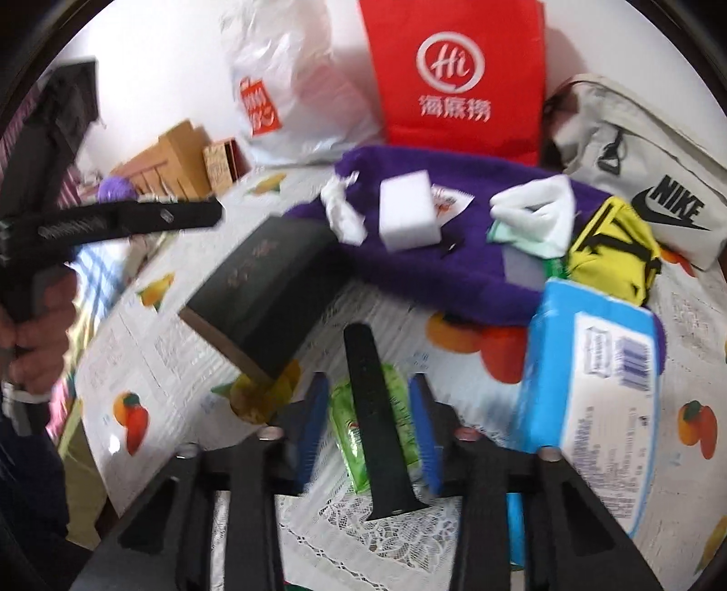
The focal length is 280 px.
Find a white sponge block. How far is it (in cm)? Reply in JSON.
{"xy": [407, 212], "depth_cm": 23.5}
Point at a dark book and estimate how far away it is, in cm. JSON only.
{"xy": [258, 306], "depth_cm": 16.8}
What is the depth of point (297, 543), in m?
0.127
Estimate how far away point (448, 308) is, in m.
0.203
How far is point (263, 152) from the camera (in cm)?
42.6
